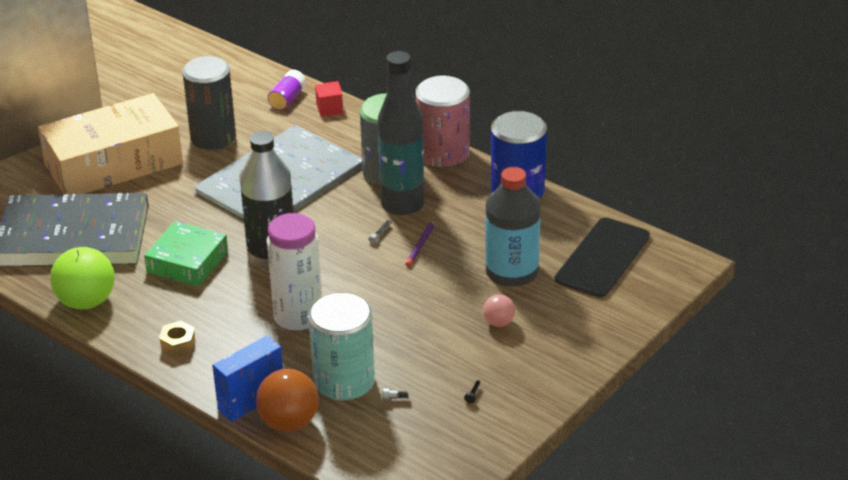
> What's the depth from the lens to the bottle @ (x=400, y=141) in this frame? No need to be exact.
About 2.3 m.
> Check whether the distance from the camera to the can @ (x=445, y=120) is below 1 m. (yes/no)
No.
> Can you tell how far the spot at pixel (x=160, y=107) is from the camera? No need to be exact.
About 2.5 m.
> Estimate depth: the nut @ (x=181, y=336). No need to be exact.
About 2.2 m.
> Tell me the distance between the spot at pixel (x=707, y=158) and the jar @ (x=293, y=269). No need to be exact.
About 2.0 m.
